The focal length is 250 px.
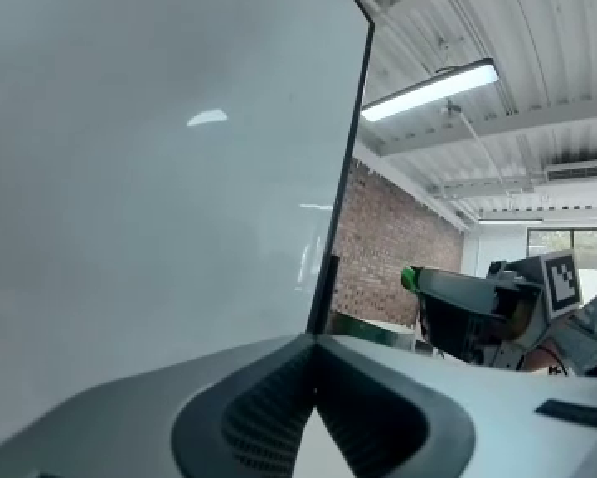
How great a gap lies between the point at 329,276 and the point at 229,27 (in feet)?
1.395

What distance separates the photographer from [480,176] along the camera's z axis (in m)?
3.466

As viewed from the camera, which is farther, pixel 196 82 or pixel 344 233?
pixel 344 233

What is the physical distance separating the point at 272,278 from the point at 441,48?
237.6 cm

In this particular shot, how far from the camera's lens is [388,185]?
142.50 inches

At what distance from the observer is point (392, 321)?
12.697ft

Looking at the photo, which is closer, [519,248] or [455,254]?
[519,248]

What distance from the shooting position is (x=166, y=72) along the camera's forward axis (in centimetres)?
21.8

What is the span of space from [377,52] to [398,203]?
242.8 cm

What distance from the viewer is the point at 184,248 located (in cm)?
27.0

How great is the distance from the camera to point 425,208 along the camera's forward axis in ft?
14.000

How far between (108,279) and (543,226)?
5706 millimetres

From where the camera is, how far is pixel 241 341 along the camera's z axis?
0.340 m

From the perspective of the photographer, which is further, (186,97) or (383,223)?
(383,223)

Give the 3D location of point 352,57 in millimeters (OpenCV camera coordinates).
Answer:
(114, -393, 448)

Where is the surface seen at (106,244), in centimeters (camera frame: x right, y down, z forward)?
(-18.3, 1.0, 21.0)

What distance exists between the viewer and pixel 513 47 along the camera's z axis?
1.244m
